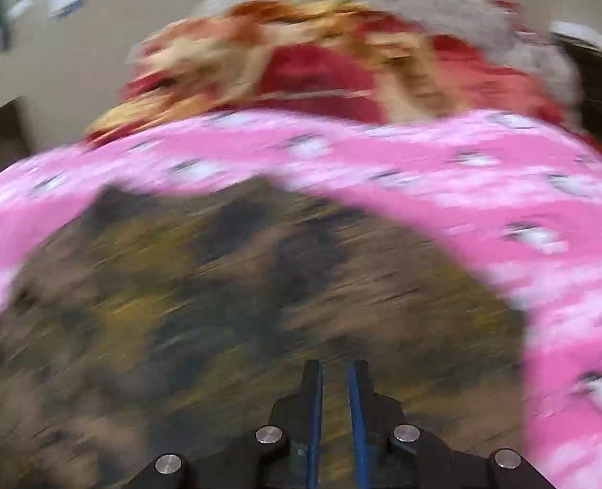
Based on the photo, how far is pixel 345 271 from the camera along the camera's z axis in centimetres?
19.3

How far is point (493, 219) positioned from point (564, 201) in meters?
0.089

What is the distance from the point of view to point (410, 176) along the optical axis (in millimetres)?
303

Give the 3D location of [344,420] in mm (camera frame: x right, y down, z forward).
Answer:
(20, 83, 138)

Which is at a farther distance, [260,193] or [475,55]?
[475,55]

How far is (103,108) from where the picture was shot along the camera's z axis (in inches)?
45.45

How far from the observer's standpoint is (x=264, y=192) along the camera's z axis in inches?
9.07

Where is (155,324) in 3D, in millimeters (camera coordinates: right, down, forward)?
(-90, 46, 181)

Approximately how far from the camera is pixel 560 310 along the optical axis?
171 mm

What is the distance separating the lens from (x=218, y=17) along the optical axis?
58.7 cm

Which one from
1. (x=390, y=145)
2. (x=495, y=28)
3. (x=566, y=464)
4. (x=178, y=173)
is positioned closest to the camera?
(x=566, y=464)

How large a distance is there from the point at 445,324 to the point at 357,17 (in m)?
0.744

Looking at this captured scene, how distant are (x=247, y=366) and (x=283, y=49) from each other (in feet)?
2.129

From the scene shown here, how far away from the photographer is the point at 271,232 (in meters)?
0.211

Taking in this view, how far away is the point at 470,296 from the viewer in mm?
180

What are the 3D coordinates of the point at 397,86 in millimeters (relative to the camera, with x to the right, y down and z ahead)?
(196, -344, 620)

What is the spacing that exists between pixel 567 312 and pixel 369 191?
181 mm

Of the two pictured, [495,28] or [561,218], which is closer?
[561,218]

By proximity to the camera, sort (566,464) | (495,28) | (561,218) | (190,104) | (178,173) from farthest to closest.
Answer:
(495,28) > (190,104) > (178,173) > (561,218) > (566,464)

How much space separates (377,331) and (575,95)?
1075 millimetres

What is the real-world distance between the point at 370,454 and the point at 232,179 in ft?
0.848

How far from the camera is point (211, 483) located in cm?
5.6

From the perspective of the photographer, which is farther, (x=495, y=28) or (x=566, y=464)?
(x=495, y=28)
